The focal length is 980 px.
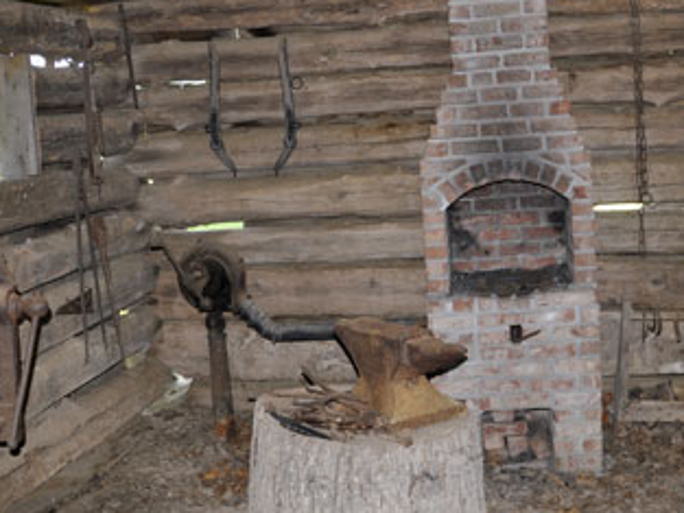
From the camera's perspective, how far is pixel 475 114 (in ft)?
19.7

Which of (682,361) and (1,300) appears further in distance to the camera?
(682,361)

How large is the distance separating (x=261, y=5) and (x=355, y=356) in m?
3.31

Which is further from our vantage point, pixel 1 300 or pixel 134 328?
pixel 134 328

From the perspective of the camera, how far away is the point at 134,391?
7.17 meters

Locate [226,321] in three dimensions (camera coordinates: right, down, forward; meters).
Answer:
(-0.87, 0.50, 7.58)

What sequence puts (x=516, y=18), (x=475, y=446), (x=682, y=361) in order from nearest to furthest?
(x=475, y=446) < (x=516, y=18) < (x=682, y=361)

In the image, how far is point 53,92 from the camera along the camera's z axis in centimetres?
659

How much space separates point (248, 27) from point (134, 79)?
95cm

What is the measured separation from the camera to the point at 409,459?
442 centimetres

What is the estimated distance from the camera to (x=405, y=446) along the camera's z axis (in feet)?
14.5

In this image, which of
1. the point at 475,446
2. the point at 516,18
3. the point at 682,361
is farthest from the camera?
the point at 682,361

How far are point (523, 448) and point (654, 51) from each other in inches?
117

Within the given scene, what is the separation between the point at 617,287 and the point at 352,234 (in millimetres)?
1975

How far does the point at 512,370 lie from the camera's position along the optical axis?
6144 millimetres

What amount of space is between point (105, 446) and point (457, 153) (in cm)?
307

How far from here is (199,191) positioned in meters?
7.45

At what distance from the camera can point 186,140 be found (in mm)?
7445

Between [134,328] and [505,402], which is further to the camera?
[134,328]

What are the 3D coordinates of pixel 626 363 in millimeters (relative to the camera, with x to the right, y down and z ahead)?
(2016, 762, 6839)

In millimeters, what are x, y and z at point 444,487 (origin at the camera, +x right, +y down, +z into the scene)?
(471, 1057, 4474)

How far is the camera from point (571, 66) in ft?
22.9

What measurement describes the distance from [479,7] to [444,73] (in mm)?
1114
